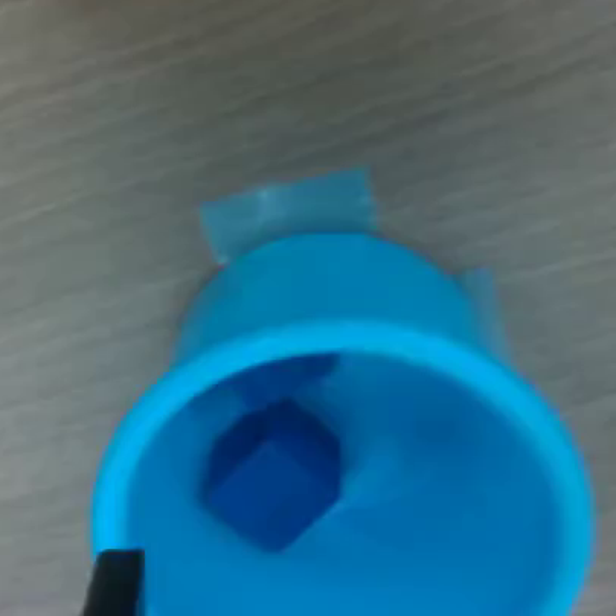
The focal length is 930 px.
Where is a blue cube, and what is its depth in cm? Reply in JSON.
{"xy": [273, 464], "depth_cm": 23.9}
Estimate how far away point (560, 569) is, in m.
0.187
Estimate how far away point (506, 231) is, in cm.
23.9
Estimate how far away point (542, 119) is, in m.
0.228
